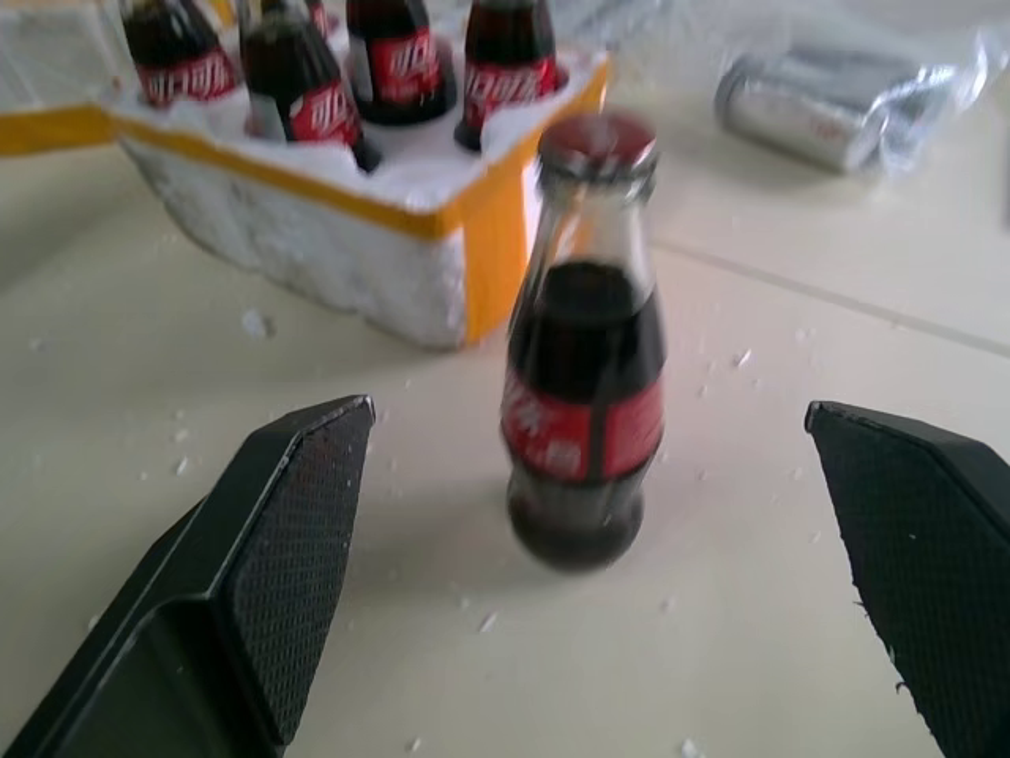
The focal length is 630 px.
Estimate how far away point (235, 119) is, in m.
0.316
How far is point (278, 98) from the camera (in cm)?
30.3
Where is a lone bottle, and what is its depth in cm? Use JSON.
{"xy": [587, 348], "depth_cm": 16.7}
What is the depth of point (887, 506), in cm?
8.0
